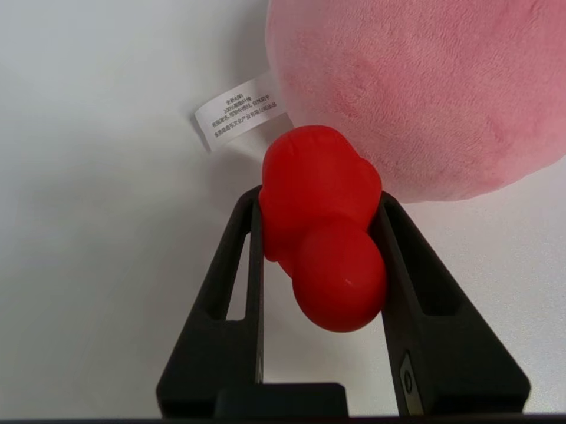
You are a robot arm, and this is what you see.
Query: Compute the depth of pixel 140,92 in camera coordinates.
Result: 19.7 cm
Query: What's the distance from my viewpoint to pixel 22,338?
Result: 17.1 cm
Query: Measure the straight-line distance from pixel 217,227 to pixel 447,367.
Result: 12.8 cm
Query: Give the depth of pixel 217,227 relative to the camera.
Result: 17.5 cm
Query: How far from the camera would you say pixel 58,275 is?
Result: 17.7 cm
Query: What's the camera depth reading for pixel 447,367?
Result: 6.3 cm
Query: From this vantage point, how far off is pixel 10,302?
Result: 17.6 cm
